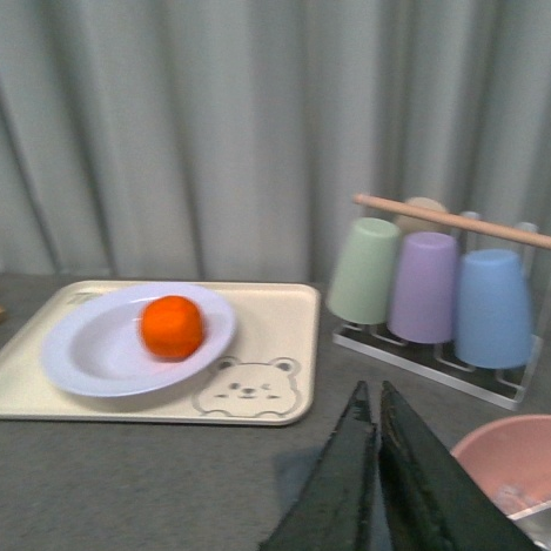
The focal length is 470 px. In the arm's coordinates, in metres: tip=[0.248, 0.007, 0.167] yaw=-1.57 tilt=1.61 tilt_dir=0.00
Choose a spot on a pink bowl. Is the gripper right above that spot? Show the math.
Pink bowl: at (529, 461)
Spot straight below the gripper: below the picture
Error right in the picture ≈ 0.153 m
Error up in the picture ≈ 0.191 m
Picture right, in the arm's axes = (cos(yaw), sin(yaw)) = (cos(-1.57), sin(-1.57)) = (0.001, -1.000)
Picture up, in the arm's axes = (-sin(yaw), cos(yaw)) = (1.000, 0.001)
Move = error right × picture right + error up × picture up = 0.153 × (0.001, -1.000) + 0.191 × (1.000, 0.001) = (0.191, -0.153) m
Goal = tip + move = (0.248, 0.007) + (0.191, -0.153) = (0.439, -0.146) m
Length of the move = √(0.191² + (-0.153)²) = 0.245 m
Lined up (within 0.02 m)? 0.245 ≥ 0.02, so no
